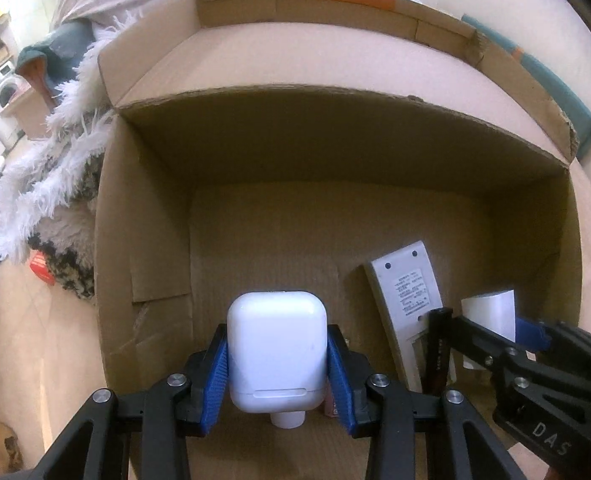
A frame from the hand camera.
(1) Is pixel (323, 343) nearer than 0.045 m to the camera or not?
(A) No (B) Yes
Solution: A
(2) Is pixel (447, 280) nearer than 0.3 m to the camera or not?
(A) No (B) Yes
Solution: B
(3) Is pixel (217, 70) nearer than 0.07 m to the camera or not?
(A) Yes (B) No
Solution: B
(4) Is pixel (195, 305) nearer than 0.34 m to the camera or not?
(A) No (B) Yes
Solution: B
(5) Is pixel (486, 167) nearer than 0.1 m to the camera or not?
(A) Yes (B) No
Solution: B
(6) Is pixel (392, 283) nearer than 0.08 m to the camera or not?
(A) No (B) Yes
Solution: A
